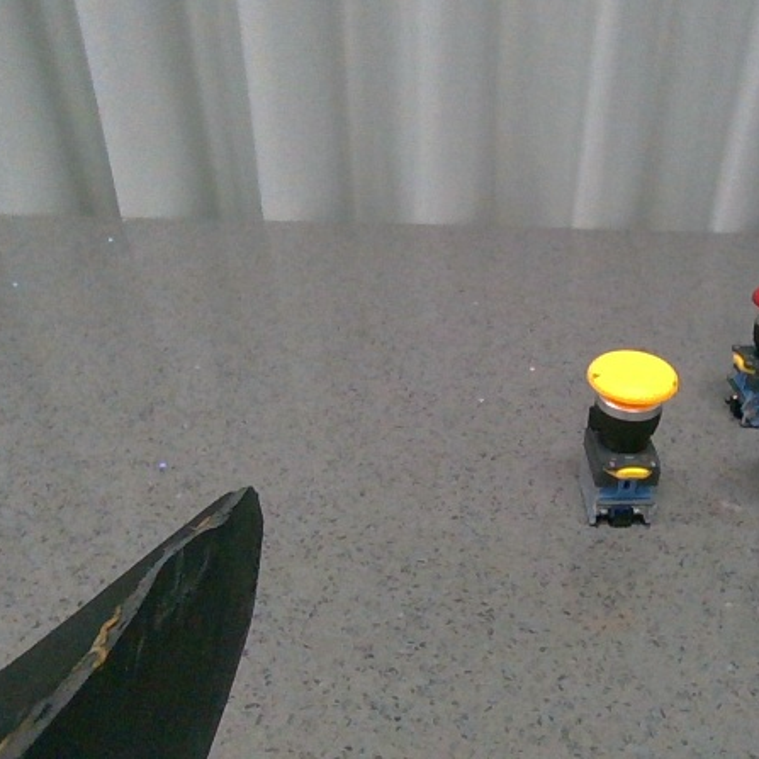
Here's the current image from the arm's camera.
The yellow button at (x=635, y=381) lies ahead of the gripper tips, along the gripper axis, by 6.6 inches.
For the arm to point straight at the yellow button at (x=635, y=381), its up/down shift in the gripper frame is 3.2 inches down.
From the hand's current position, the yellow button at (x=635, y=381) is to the right.
